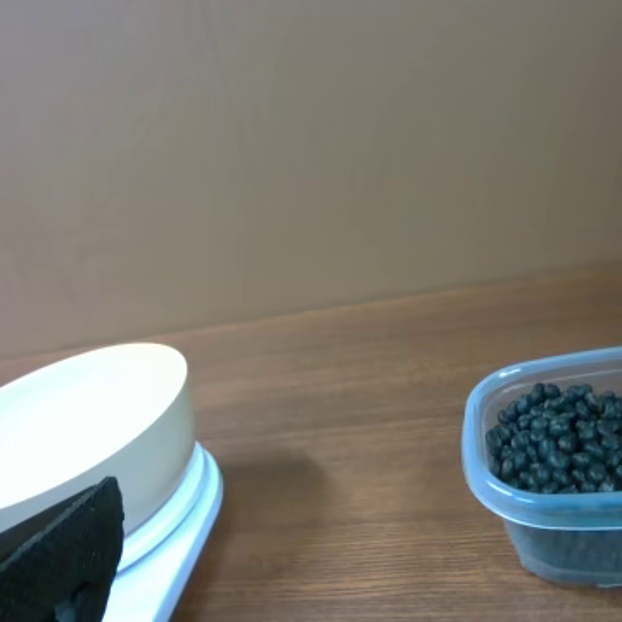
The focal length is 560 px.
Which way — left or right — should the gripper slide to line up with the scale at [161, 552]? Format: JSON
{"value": "left"}

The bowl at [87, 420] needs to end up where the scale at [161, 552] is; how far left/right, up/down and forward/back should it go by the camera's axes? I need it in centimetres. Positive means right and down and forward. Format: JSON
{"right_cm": 8.9, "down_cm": 5.9, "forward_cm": -8.3}

